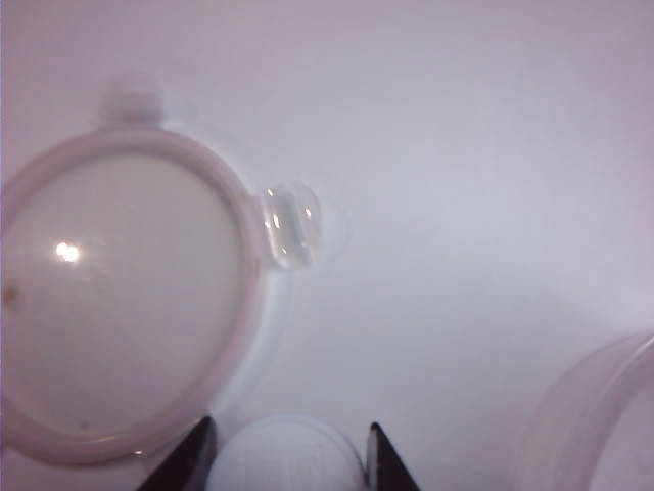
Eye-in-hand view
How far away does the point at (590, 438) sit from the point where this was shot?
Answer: 170 mm
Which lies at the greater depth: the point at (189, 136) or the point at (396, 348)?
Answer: the point at (189, 136)
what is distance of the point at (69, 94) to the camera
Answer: 262 mm
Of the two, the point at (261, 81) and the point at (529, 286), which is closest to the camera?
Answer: the point at (529, 286)
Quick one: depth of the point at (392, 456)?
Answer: 86 mm
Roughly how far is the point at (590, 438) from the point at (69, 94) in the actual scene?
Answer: 300 mm
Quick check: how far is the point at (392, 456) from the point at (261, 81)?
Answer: 205 mm
